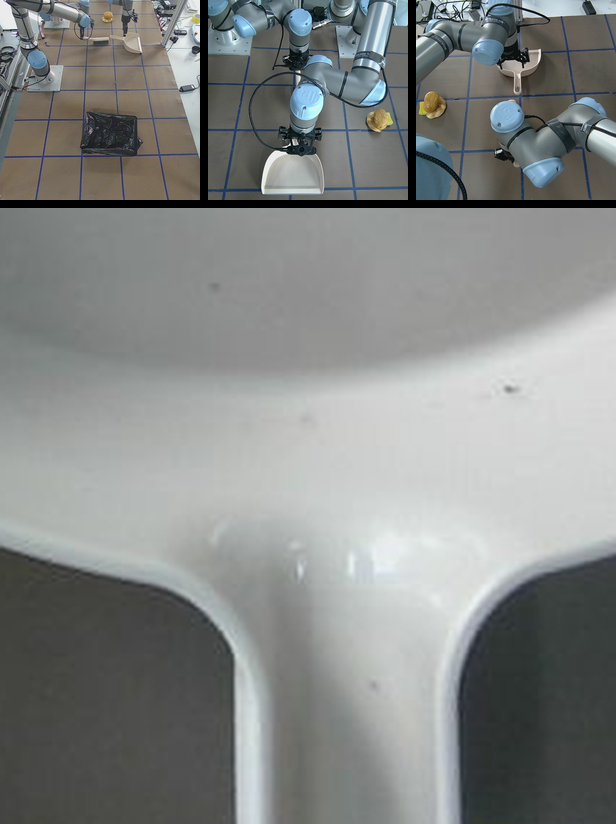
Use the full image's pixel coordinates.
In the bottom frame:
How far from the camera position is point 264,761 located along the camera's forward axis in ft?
0.632

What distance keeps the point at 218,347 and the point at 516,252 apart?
0.174 feet

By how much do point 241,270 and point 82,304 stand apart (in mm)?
28

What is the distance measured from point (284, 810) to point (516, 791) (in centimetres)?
8.0

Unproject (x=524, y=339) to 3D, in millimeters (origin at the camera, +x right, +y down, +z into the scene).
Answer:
(37, -30, 234)

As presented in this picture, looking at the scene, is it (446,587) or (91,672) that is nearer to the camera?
(446,587)

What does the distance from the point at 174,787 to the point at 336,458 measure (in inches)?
2.80

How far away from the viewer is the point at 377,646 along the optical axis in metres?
0.201

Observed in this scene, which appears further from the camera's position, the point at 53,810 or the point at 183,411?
the point at 53,810

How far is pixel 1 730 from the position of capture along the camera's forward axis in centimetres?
24.0

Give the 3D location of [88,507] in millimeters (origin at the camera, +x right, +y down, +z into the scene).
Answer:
(-34, -1, 208)

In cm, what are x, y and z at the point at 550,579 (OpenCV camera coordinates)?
(4.3, 1.1, 25.0)

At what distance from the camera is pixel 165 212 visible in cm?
21.9

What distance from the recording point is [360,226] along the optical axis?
225 millimetres

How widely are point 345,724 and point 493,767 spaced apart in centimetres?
7.1

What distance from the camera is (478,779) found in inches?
10.17

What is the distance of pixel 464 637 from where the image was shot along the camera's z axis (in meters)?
0.204

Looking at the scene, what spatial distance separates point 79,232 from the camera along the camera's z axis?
21.7 cm

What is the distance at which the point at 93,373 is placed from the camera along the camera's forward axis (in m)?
0.223

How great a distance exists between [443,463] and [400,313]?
0.092 feet
